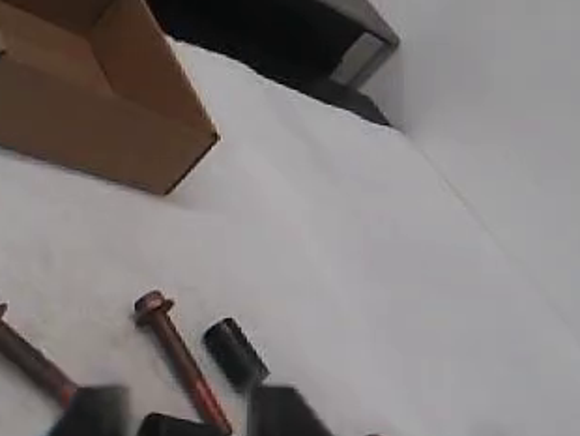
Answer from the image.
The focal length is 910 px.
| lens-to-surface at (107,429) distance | 101 millimetres |
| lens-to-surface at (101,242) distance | 467 millimetres |
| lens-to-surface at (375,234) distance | 759 millimetres |
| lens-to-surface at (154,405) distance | 407 millimetres |
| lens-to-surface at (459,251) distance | 880 millimetres |
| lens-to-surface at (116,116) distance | 476 millimetres |
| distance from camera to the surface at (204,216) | 570 millimetres |
